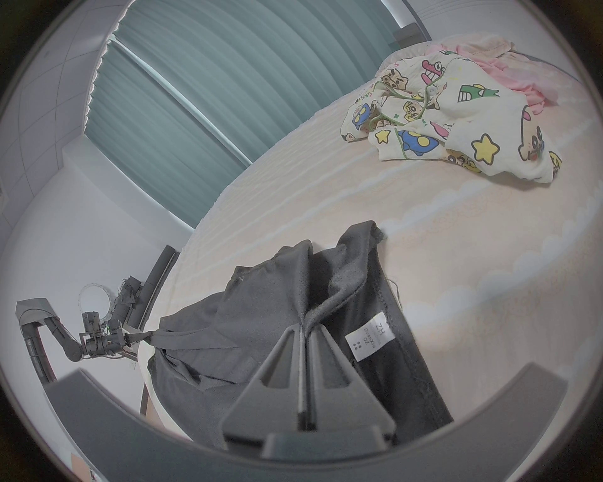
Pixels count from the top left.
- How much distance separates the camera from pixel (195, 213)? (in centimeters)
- roughly 211.7 centimeters
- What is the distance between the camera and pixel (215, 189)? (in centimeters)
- roughly 180.7 centimeters
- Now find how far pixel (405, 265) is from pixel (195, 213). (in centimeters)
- roughly 261.9 centimeters
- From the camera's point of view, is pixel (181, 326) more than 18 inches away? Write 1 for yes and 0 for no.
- 0
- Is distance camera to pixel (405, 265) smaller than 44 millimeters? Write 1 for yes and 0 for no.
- 0
